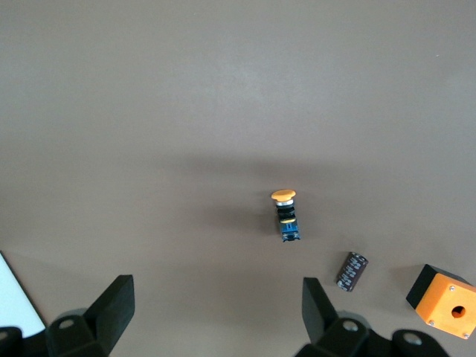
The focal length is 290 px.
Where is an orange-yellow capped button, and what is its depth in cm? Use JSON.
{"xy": [286, 216], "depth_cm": 46.0}
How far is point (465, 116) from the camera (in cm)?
44.0
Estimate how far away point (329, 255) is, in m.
0.501
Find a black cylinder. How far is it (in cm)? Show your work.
Pixel: (353, 268)
Endpoints: (341, 288), (360, 254)
Apparent size = sqrt((360 - 341)^2 + (288 - 254)^2) = 39 px
Physical size: about 6.6 cm
Distance from the camera = focal length * physical size / apparent size = 290 * 6.6 / 39 = 49.1 cm
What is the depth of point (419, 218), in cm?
47.7
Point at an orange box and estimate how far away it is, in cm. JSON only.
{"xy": [447, 300], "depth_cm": 44.0}
